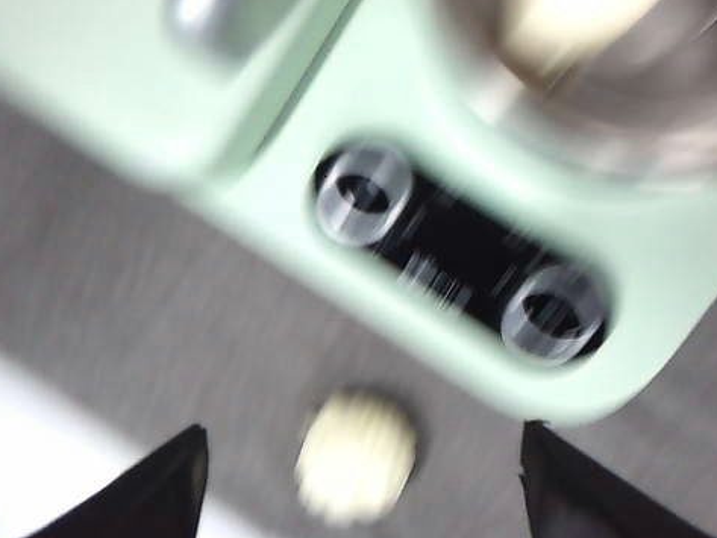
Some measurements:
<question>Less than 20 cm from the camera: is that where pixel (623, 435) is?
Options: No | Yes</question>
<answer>No</answer>
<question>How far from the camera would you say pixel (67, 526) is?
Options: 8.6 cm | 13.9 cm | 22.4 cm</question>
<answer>8.6 cm</answer>
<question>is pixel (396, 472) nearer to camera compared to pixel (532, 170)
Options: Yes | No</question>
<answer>No</answer>
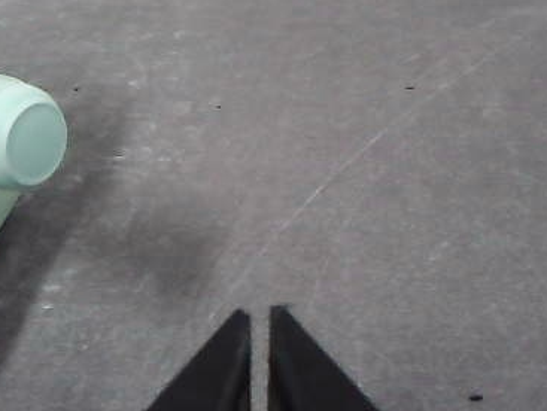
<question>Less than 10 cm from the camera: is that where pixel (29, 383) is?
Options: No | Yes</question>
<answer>No</answer>
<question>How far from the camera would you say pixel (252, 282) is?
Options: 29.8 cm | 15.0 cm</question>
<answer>29.8 cm</answer>
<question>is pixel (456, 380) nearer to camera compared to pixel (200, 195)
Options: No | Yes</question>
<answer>Yes</answer>
